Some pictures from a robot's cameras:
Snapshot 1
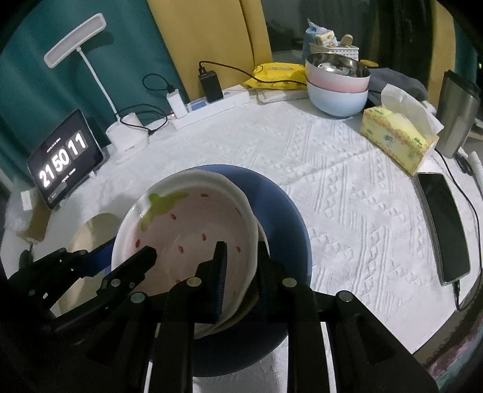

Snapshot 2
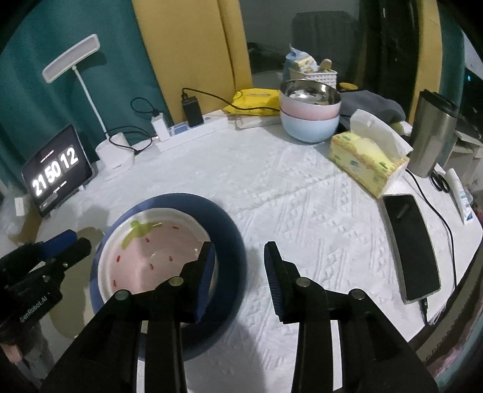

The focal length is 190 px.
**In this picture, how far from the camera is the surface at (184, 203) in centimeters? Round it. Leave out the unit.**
18

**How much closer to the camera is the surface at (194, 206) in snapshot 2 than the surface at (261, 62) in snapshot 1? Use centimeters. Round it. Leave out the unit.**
19

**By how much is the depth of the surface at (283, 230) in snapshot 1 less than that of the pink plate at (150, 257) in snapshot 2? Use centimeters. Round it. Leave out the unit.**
7

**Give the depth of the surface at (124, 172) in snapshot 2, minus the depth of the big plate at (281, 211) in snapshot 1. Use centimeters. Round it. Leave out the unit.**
26

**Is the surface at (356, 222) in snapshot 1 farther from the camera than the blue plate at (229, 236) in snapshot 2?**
Yep

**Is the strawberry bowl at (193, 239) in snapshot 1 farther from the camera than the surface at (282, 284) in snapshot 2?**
Yep

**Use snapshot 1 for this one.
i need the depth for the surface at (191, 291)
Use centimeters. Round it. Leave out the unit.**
7

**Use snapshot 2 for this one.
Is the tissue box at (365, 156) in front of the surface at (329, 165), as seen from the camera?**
Yep

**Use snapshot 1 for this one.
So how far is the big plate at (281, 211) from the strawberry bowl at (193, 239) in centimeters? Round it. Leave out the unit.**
7

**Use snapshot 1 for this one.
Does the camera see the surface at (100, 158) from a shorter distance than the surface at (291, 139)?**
Nope

